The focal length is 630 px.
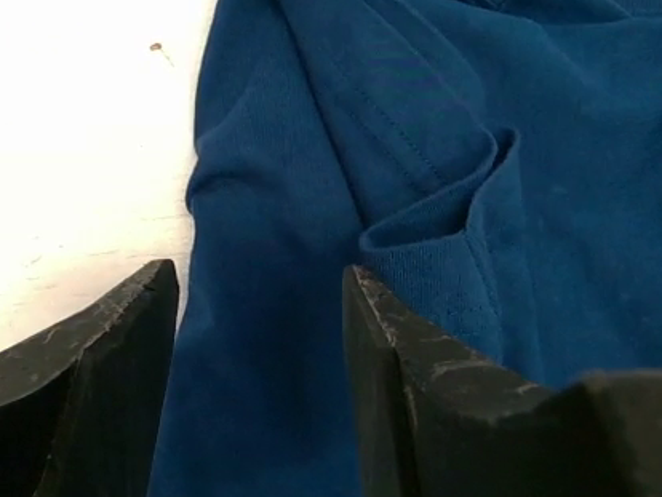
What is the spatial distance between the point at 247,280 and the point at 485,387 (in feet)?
0.344

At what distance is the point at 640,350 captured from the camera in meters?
0.181

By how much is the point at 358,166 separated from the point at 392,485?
0.101 meters

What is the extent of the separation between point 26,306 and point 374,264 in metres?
0.106

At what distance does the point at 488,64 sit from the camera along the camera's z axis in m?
0.184

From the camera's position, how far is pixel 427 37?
170mm

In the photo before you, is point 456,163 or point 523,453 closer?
point 523,453

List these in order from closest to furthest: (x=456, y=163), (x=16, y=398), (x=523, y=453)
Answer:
(x=523, y=453) → (x=16, y=398) → (x=456, y=163)

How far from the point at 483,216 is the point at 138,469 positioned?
0.349 feet

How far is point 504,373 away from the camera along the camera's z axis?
0.282ft

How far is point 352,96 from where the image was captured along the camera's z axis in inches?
6.68

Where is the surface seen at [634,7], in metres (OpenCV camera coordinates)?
(0.096, -0.077, 0.202)

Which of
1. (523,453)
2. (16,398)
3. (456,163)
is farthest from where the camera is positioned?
(456,163)

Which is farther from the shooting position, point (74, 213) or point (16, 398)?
point (74, 213)

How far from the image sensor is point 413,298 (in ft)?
0.524

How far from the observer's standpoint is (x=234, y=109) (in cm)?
17.7

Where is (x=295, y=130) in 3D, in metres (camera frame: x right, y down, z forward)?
(-0.010, -0.033, 0.175)

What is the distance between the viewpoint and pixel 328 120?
174 millimetres

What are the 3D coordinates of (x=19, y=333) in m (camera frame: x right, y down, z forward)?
(-0.093, 0.026, 0.183)

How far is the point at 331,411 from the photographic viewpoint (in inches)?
6.92

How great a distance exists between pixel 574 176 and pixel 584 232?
1.7 centimetres

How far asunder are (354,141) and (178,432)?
9.4 centimetres

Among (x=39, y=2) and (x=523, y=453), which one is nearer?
(x=523, y=453)
